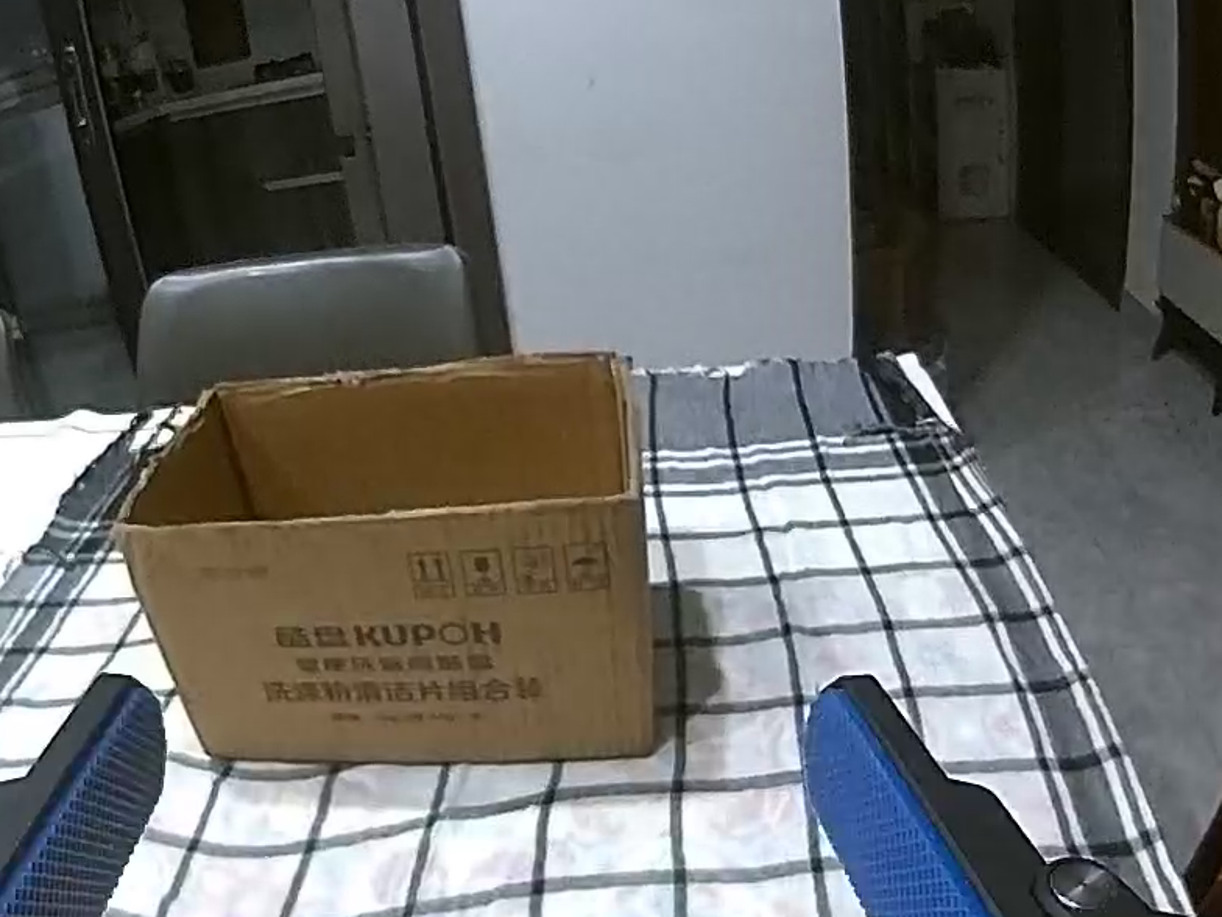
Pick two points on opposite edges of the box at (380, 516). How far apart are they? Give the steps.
Physical size ≈ 20.4 cm
Edges: (372, 375), (395, 761)
Apparent size = √((395 − 372)² + (761 − 375)²) = 387 px
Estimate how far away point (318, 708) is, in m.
0.44
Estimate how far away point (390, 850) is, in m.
0.41
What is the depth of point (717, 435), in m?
0.71
